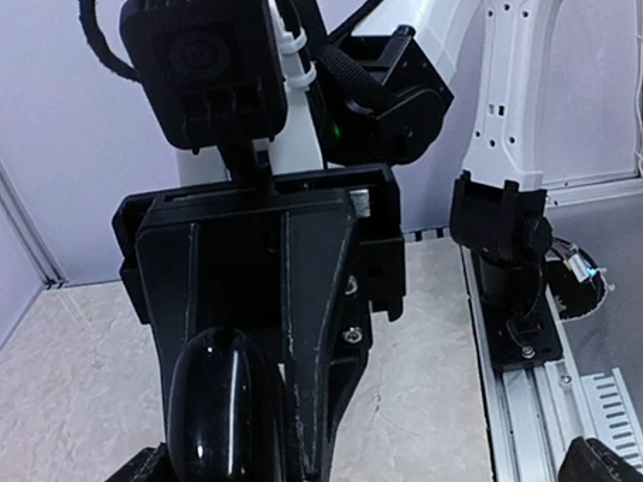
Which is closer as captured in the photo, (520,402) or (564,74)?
(520,402)

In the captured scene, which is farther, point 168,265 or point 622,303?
point 622,303

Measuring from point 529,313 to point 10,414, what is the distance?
2.129ft

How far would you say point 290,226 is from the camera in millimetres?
143

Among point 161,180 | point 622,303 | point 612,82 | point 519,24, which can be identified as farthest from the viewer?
point 161,180

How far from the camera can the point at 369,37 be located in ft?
0.934

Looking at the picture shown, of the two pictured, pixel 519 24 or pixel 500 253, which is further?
pixel 500 253

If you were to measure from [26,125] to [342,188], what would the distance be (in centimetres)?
74.6

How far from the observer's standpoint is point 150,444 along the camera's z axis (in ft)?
1.553

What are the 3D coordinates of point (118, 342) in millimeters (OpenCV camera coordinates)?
(-274, 136, 625)

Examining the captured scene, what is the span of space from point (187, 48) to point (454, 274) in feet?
1.650

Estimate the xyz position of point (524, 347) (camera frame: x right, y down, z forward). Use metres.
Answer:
(0.189, 0.101, 0.434)

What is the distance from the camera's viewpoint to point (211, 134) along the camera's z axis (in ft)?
0.429

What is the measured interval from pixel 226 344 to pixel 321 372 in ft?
0.087

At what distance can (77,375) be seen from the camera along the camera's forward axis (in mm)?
589

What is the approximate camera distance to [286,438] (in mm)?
104

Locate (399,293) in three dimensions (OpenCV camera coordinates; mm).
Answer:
(28, 19, 179)

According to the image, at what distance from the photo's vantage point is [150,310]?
0.432 ft

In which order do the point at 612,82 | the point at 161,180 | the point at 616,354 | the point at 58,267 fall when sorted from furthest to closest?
the point at 58,267
the point at 161,180
the point at 612,82
the point at 616,354

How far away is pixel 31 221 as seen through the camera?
0.809 meters

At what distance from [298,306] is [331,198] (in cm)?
4.0

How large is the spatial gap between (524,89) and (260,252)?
315mm

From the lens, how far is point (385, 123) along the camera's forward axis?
0.256 m
